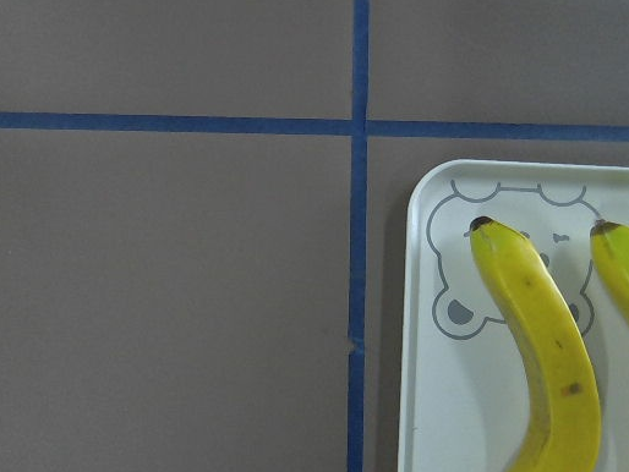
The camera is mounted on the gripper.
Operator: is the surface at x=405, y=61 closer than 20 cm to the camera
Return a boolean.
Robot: False
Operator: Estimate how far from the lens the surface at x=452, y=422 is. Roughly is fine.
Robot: It's roughly 36 cm from the lens.
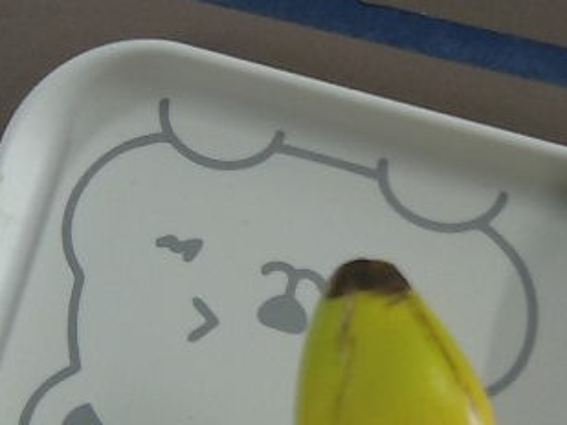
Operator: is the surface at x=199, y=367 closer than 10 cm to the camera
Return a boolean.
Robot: False
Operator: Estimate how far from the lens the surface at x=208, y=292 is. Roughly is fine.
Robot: It's roughly 20 cm from the lens.
